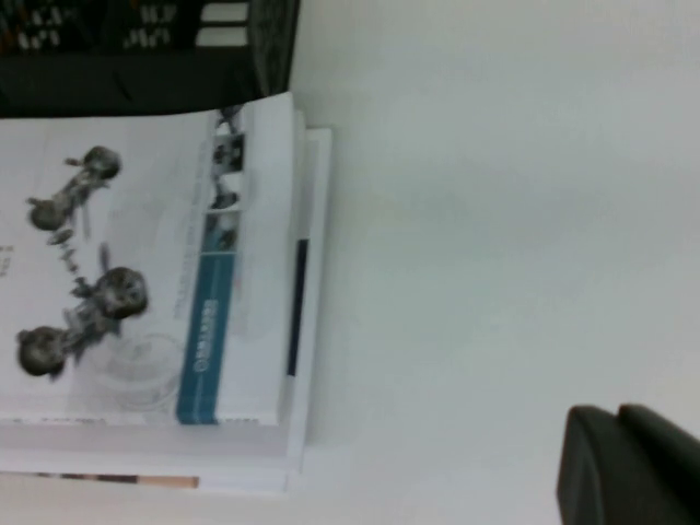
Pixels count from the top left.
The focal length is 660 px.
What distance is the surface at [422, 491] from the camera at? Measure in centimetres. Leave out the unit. 36.2
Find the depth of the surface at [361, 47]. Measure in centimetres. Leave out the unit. 49.4
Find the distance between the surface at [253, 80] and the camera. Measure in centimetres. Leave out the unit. 39.9
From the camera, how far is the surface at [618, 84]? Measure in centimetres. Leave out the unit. 46.2
